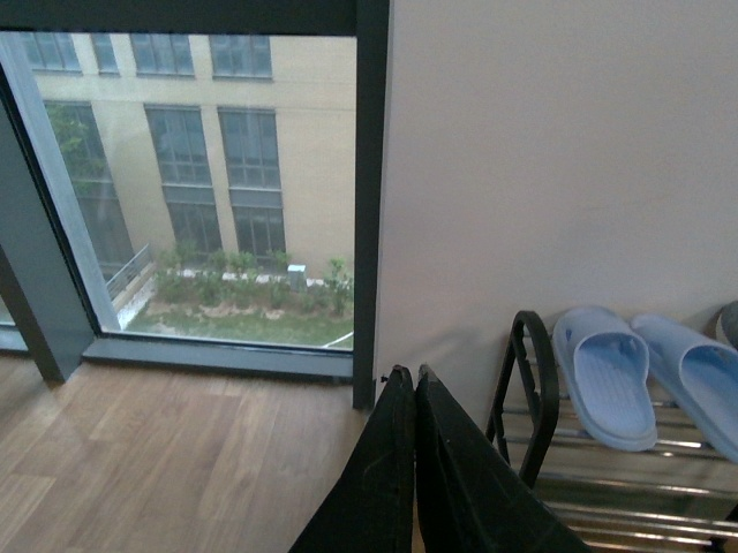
<question>If I'm looking through this camera, how far away is the spot at pixel (51, 174)?
1: 98.2 inches
2: 35.8 inches
3: 59.3 inches</question>
<answer>2</answer>
<question>I need the depth offset of the spot at pixel (25, 452) relative to the spot at pixel (411, 133), please.
1: 13.8 inches
2: 39.6 inches
3: 19.6 inches
4: 27.9 inches</question>
<answer>1</answer>
<question>How far apart are the spot at pixel (97, 396) and the spot at pixel (309, 392) in real space, point to point?
1: 18.2 inches
2: 178.2 inches
3: 38.9 inches
4: 83.3 inches</question>
<answer>1</answer>
<question>What's the distance between the spot at pixel (51, 174) and the spot at pixel (411, 133)?
1: 54.1 inches
2: 30.4 inches
3: 17.1 inches</question>
<answer>2</answer>
